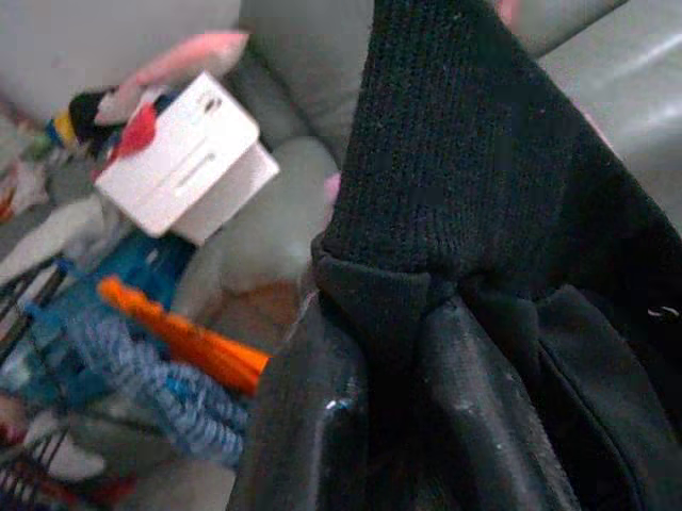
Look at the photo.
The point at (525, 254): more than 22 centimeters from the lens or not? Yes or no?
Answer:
No.
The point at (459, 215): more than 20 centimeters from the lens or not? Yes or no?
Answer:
No.
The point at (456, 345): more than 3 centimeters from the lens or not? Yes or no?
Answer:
Yes.
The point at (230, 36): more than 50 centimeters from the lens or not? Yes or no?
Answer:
Yes.
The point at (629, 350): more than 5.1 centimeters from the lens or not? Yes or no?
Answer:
Yes.
